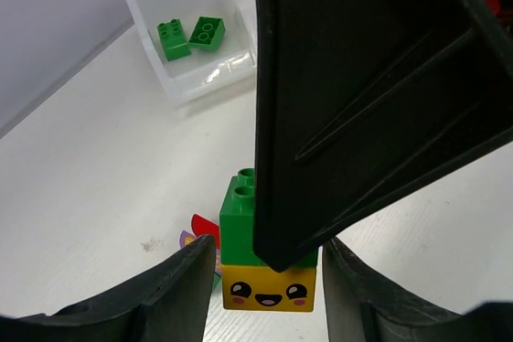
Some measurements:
Question: If someone viewed this photo upside down, would the yellow smiley brick seen at (x=252, y=288) look lower than the green brick seen at (x=171, y=35) to them?
Answer: No.

Question: If the photo is rotated 180 degrees, on which side of the yellow smiley brick seen at (x=252, y=288) does the green brick seen at (x=171, y=35) appear, right or left?
Answer: Right.

Question: Viewed upside down, would the green brick seen at (x=171, y=35) look higher in the photo than the yellow smiley brick seen at (x=252, y=288)?
Answer: No.

Question: To slide the yellow smiley brick seen at (x=252, y=288) horizontally in the image until it touches the green brick seen at (x=171, y=35), which way does the yellow smiley brick seen at (x=252, y=288) move, left or right?
Answer: Left.

